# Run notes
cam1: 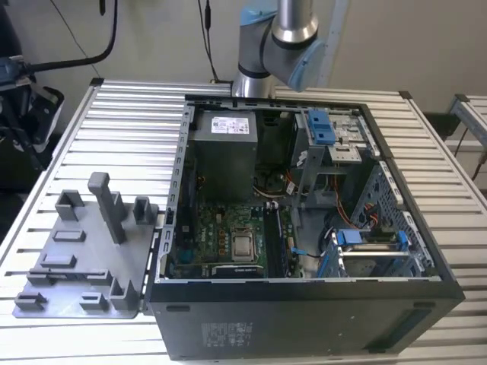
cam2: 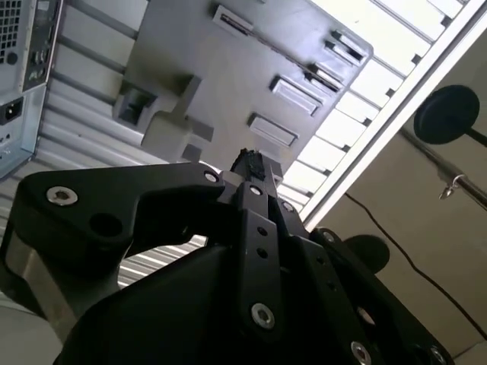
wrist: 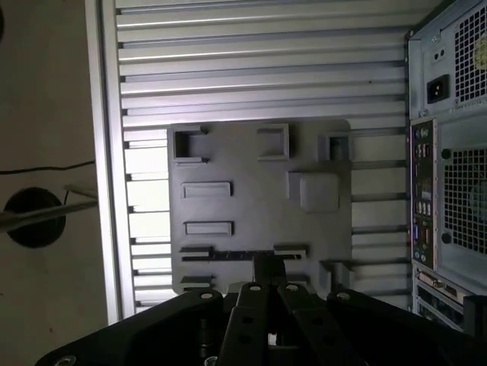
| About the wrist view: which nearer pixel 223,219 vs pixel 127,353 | pixel 127,353 |
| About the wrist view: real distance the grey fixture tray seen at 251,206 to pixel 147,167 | 134mm |
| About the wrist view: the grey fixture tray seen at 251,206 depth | 357mm |
